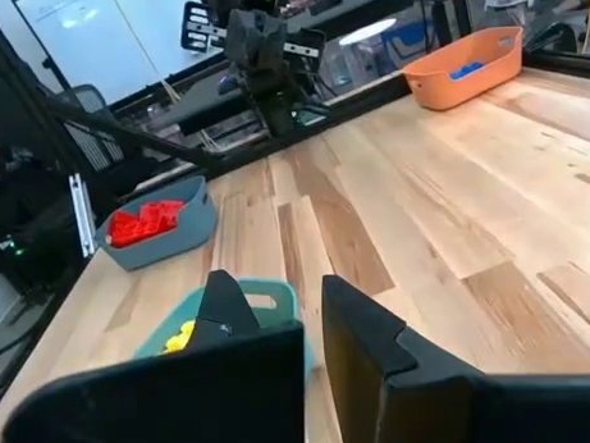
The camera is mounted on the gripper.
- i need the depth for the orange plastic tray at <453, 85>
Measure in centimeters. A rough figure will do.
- Roughly 57 cm
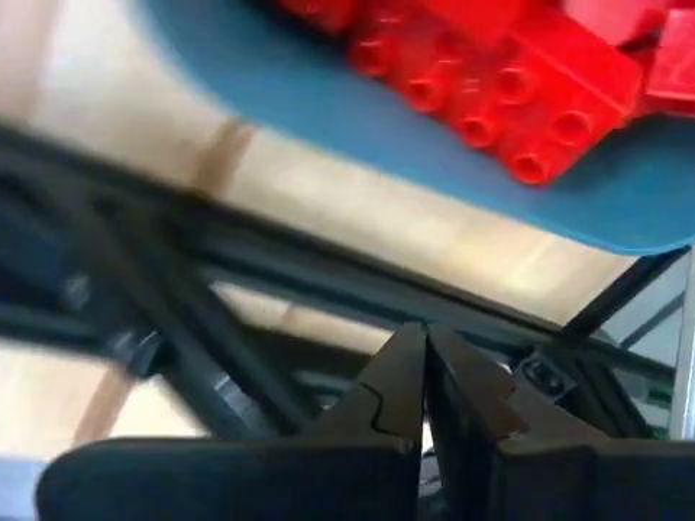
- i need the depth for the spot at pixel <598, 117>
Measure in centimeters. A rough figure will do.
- Roughly 11 cm
